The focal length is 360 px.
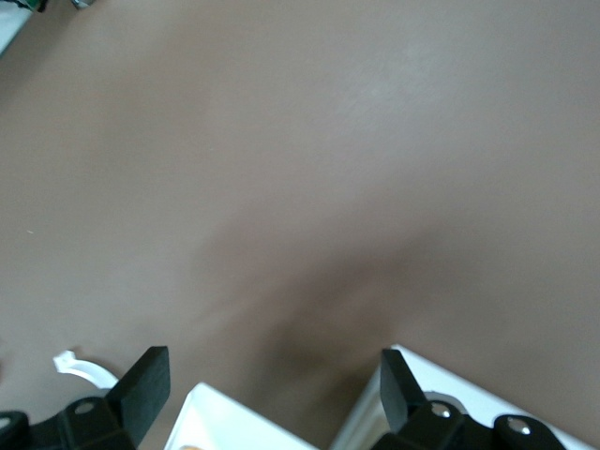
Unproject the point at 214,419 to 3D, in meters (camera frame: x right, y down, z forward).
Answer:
(-0.069, 0.150, 0.281)

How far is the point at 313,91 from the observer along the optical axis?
16.23 inches

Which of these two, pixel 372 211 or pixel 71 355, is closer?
pixel 372 211

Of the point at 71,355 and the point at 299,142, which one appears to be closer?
the point at 299,142

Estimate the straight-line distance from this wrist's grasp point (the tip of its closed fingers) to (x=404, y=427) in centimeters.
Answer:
7.4

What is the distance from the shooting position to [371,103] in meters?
0.402

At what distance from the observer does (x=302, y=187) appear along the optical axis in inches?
17.25

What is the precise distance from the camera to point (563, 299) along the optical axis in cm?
40.1

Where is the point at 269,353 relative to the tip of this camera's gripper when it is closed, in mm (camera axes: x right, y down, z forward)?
(-34, 115, 333)

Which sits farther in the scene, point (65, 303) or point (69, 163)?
point (65, 303)

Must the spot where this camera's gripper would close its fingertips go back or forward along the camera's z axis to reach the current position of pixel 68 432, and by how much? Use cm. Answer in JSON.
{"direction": "back", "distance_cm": 6.7}

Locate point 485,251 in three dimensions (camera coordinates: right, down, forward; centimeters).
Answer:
(20.7, 2.9, 40.9)

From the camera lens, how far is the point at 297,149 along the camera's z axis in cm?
43.0

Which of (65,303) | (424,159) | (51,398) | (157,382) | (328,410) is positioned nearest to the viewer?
(157,382)

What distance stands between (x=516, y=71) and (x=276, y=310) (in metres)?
0.386

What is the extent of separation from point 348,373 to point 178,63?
447mm

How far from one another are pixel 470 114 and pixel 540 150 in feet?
0.266

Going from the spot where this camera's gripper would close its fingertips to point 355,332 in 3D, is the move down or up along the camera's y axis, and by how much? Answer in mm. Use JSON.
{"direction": "down", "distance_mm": 75}

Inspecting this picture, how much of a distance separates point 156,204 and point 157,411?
38.9 centimetres

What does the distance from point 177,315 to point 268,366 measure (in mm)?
147

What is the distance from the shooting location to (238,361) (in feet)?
1.671

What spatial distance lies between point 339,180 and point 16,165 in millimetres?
468

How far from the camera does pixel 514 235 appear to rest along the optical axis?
0.398 m

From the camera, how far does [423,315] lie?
17.29 inches

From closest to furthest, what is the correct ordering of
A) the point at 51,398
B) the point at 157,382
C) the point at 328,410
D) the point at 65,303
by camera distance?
the point at 157,382
the point at 328,410
the point at 65,303
the point at 51,398

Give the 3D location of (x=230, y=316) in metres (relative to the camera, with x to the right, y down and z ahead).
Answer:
(-0.099, 0.123, 0.497)

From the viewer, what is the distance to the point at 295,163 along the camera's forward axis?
0.434 metres
